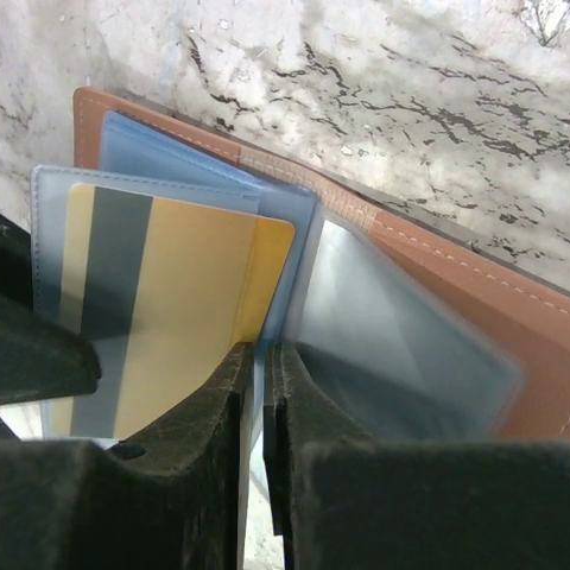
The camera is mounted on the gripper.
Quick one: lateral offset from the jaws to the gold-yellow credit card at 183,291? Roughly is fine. 0.02 meters left
